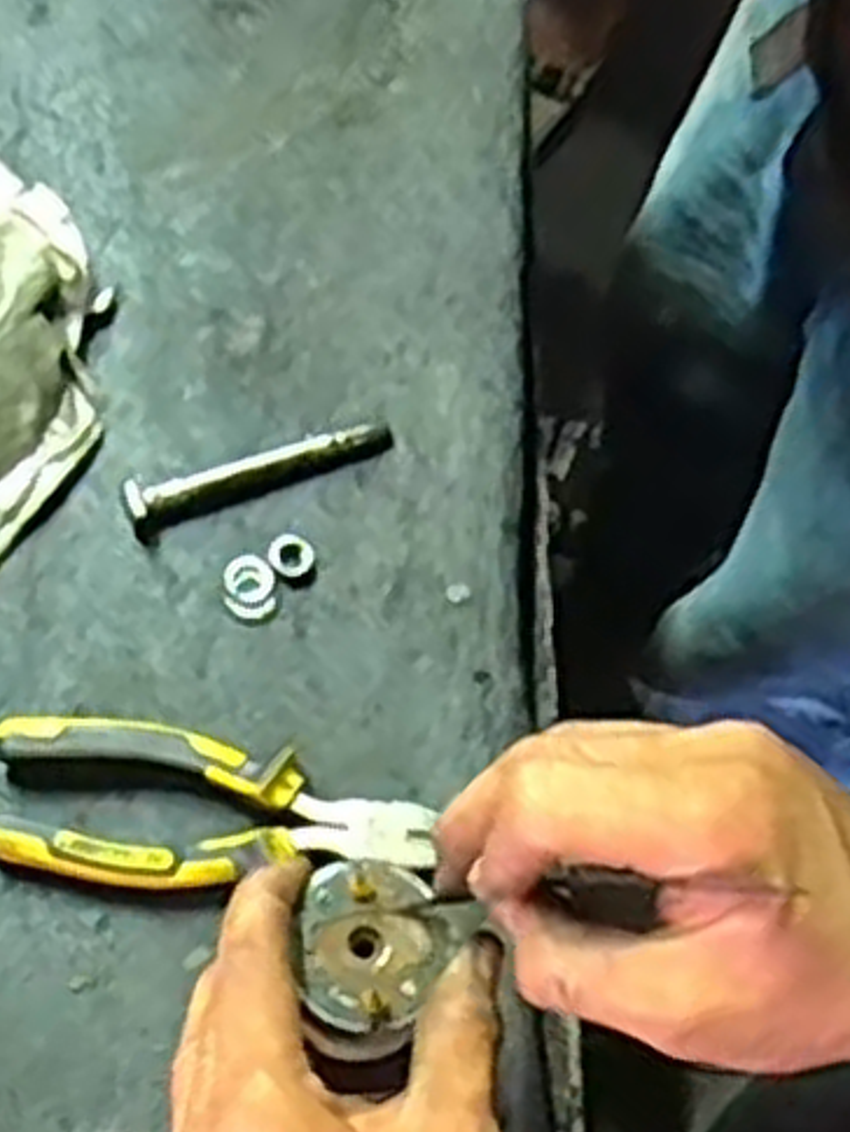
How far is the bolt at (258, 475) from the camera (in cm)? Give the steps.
Edges: (126, 520), (385, 423)
Actual span ≈ 9.9 cm
Apparent span = √((385 - 126)² + (520 - 423)²) = 277 px
Focal length ≈ 1540 px
Distance = focal length × actual span / apparent span = 1540 × 9.9 / 277 = 55.0 cm
